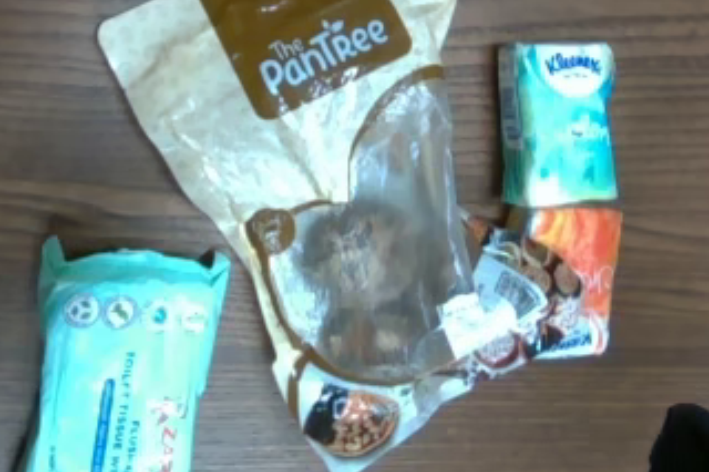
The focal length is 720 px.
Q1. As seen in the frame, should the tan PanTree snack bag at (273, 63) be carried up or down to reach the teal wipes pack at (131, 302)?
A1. Down.

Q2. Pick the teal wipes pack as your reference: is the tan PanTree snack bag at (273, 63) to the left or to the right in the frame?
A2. Right.

